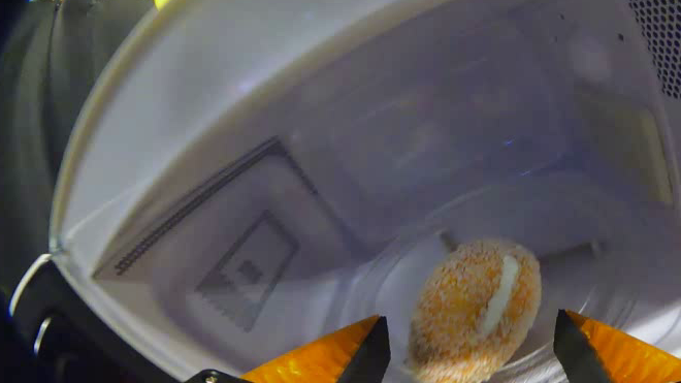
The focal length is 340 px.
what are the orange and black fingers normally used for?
gripping and picking things up
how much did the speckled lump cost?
can't tell from the photo
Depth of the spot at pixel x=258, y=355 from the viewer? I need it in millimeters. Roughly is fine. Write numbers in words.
One hundred ninety-one millimetres
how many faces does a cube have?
six
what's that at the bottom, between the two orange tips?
a lumpy, speckled orange and white thing
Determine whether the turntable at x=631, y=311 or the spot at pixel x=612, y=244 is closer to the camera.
The turntable at x=631, y=311
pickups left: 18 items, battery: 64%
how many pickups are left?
18 items
